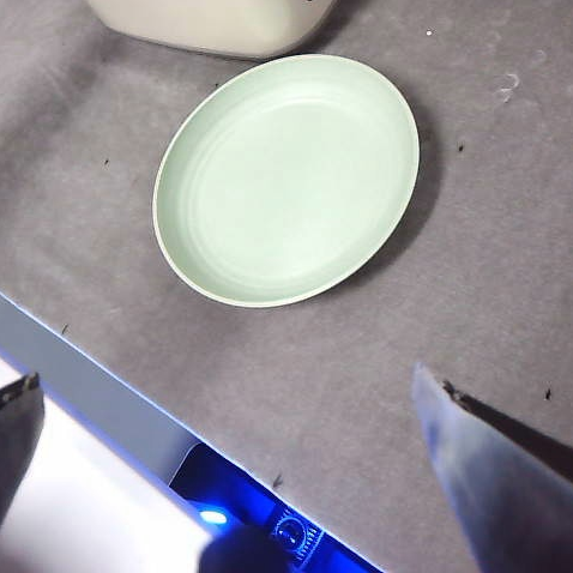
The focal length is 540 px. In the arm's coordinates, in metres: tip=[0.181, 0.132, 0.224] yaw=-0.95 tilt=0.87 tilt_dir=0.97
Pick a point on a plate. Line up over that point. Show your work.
Plate: at (285, 178)
Where the gripper would land: (369, 473)
Gap right in the picture: about -0.040 m
Gap up in the picture: about 0.208 m
Picture right, in the arm's axes = (cos(yaw), sin(yaw)) = (cos(-0.95), sin(-0.95)) = (0.582, -0.813)
Picture up, in the arm's axes = (-sin(yaw), cos(yaw)) = (0.813, 0.582)
Move = gap right * picture right + gap up * picture up = -0.040 * (0.582, -0.813) + 0.208 * (0.813, 0.582) = (0.146, 0.154) m
Target = tip + move = (0.181, 0.132) + (0.146, 0.154) = (0.327, 0.286) m
Distance to move = sqrt(0.146^2 + 0.154^2) = 0.212 m
Already lined up (within 0.02 m)? 0.212 >= 0.02, so no
